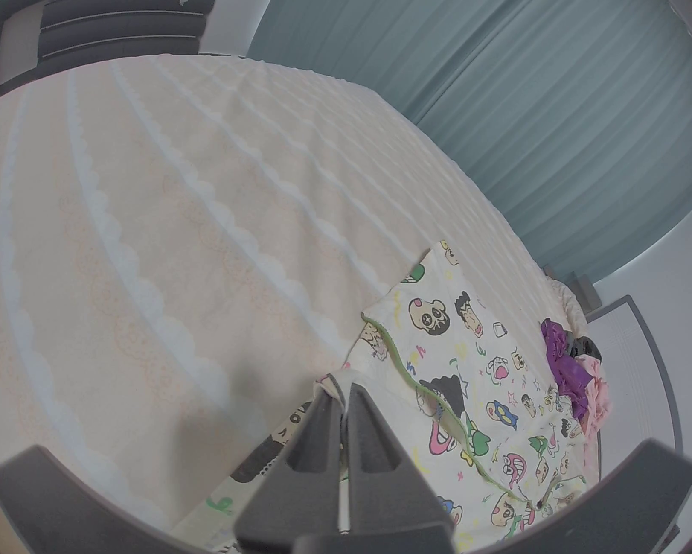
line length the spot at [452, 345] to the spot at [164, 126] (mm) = 366
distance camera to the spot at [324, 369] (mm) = 137
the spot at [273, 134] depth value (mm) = 243
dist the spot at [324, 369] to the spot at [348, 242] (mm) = 122
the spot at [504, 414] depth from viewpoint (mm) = 208
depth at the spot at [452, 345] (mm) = 197
